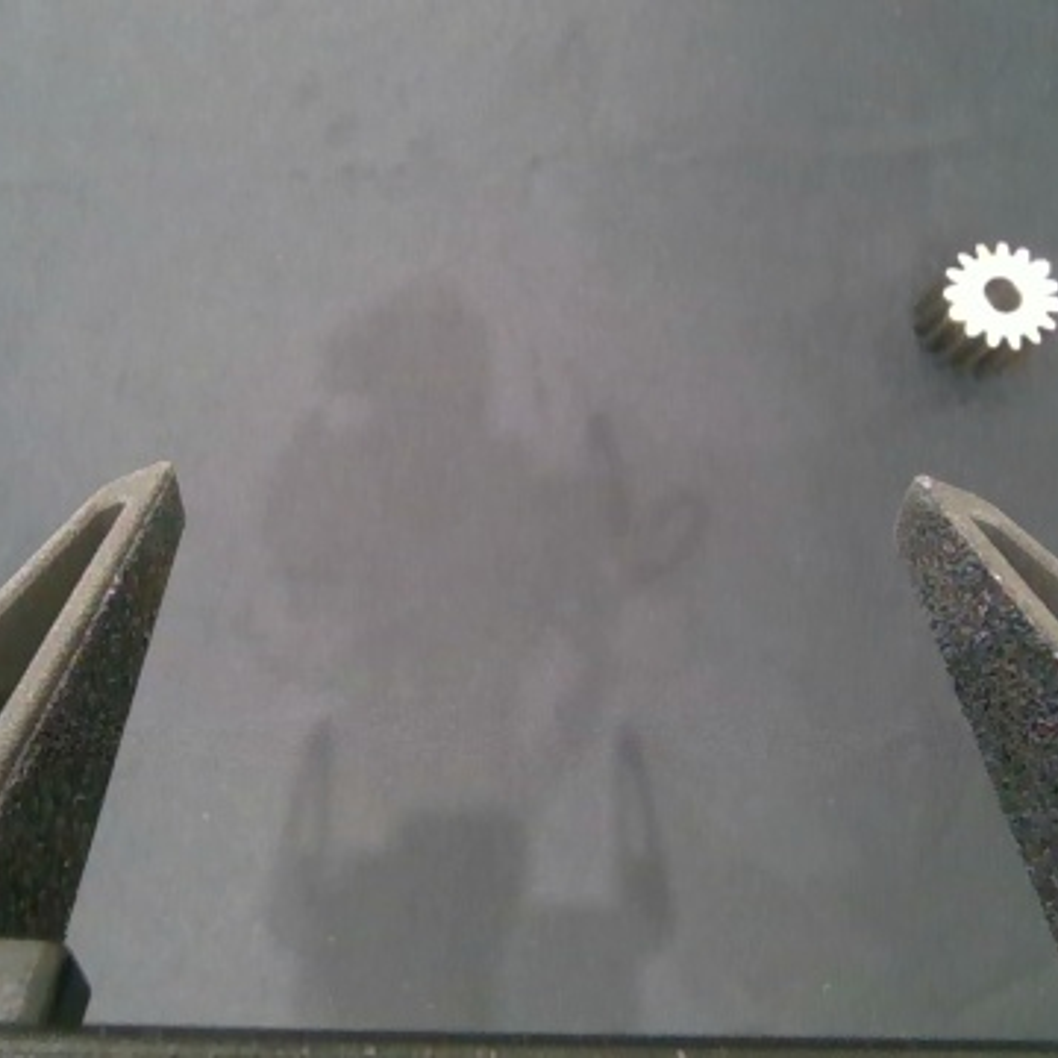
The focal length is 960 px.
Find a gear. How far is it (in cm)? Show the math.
Location: (985, 312)
Endpoints: (950, 357), (1035, 259)
Size in the image = √((1035 − 950)² + (357 − 259)²) = 130 px
Actual size ≈ 4.5 cm
Depth = focal length × actual size / size in the image = 960 × 4.5 / 130 = 33.2 cm
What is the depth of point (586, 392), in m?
0.355
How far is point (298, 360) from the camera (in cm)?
35.6
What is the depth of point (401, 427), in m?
0.350
